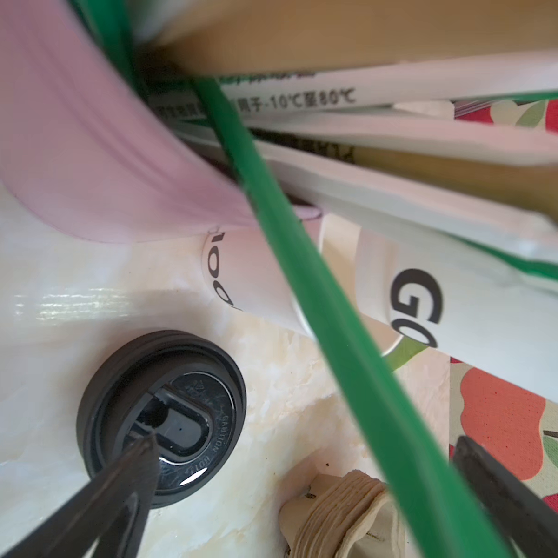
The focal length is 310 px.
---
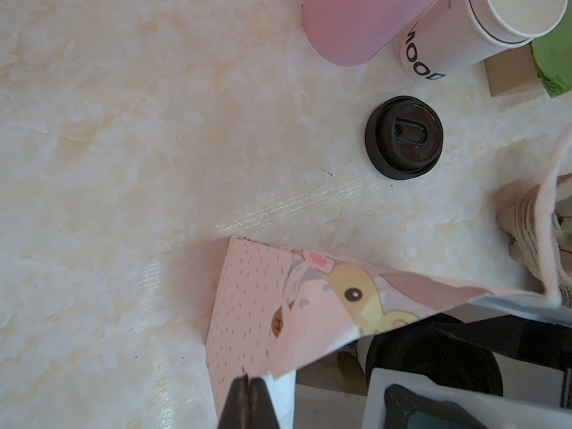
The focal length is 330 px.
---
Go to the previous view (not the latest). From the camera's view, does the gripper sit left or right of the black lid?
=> right
